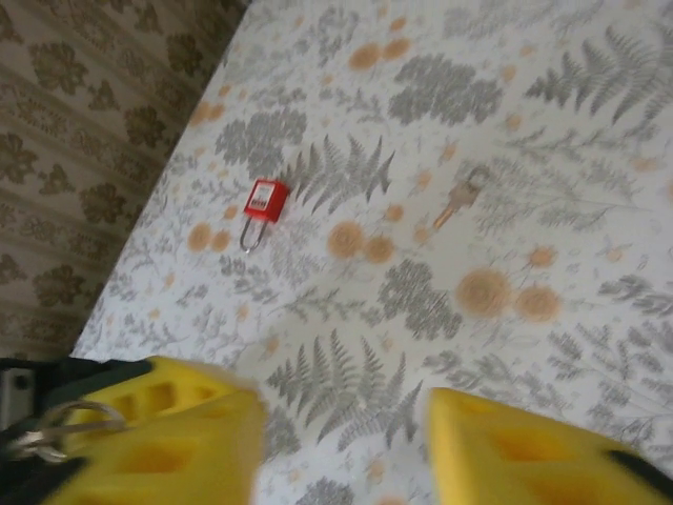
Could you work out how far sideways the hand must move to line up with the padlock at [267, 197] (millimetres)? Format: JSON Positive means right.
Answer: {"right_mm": -80}
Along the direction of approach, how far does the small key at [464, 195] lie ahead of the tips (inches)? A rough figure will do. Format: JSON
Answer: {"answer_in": 11}
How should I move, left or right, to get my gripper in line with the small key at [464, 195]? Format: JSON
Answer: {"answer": "right"}
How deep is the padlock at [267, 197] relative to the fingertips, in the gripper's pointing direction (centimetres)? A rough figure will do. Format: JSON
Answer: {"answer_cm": 38}
